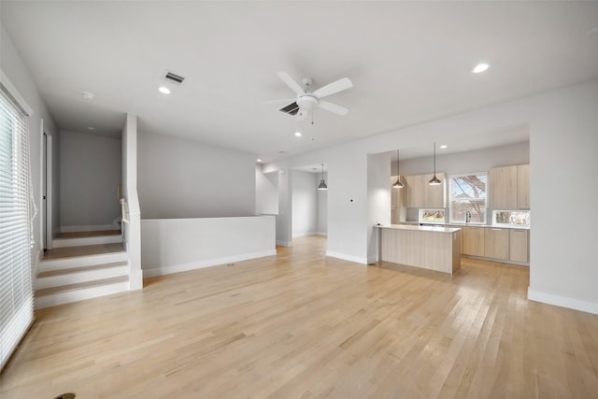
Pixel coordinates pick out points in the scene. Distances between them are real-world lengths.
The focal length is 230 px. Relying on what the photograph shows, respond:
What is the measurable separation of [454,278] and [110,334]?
17.2 ft

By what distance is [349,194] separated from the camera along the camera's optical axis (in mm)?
5738

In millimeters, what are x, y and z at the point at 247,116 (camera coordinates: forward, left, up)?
(4156, 931, 1492)

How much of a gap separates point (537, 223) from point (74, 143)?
356 inches

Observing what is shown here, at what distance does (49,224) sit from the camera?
417 centimetres

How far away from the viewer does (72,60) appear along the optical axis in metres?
2.56

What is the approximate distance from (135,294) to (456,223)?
24.7 ft

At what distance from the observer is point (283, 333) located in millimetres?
2469

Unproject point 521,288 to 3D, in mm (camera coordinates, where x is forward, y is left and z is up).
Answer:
(3830, -3686, -1468)

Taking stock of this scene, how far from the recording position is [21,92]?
257 centimetres

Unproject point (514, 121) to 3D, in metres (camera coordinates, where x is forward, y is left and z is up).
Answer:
(3.45, -3.21, 1.16)

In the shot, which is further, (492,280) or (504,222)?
(504,222)

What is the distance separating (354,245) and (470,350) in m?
3.45

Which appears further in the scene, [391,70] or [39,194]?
[39,194]

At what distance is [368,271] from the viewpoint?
187 inches

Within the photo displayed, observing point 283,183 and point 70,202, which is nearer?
point 70,202

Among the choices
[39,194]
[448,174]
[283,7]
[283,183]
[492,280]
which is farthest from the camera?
[283,183]

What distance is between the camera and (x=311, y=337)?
7.82ft

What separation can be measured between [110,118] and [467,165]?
27.9 ft

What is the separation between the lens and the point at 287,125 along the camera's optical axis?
463 centimetres

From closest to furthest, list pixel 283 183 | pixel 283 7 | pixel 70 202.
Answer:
pixel 283 7 < pixel 70 202 < pixel 283 183

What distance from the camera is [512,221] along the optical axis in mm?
5824

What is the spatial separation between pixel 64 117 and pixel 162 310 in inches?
166
